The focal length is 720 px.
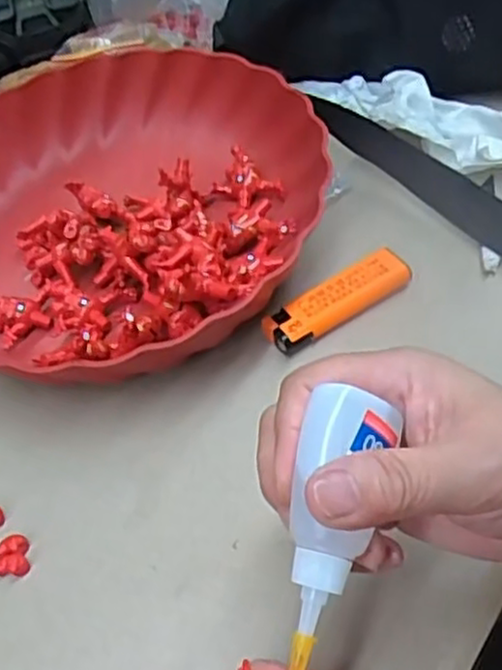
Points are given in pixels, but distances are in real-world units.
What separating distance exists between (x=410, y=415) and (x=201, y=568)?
0.412ft

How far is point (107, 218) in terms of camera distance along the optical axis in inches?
17.28

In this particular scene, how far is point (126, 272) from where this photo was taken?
393 mm

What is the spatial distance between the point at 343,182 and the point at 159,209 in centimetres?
11.5

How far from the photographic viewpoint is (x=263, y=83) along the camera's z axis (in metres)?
0.446

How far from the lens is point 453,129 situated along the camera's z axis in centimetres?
46.1

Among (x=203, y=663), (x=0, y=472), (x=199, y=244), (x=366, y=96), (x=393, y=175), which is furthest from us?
(x=366, y=96)

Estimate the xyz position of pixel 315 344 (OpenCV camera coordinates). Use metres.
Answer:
(0.033, 0.005, 0.371)

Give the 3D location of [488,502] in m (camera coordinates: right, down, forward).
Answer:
(0.070, 0.049, 0.212)

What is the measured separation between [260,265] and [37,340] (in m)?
0.131

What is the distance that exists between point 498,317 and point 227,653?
217mm

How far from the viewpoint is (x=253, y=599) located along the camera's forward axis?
0.289 m

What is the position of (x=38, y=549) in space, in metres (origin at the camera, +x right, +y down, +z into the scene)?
(-0.096, 0.097, 0.317)

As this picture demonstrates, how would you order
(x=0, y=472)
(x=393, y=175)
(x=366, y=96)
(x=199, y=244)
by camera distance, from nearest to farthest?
(x=0, y=472)
(x=199, y=244)
(x=393, y=175)
(x=366, y=96)

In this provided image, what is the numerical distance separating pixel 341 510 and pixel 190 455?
15.5cm

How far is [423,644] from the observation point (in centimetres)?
27.7

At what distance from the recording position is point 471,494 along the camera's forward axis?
21.0cm

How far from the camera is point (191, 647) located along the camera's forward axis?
10.99 inches

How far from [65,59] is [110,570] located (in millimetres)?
352

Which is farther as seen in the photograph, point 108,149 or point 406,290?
point 108,149

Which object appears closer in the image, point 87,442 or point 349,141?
point 87,442

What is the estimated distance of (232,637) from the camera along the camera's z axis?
27.8 cm

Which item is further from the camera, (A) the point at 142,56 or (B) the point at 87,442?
(A) the point at 142,56
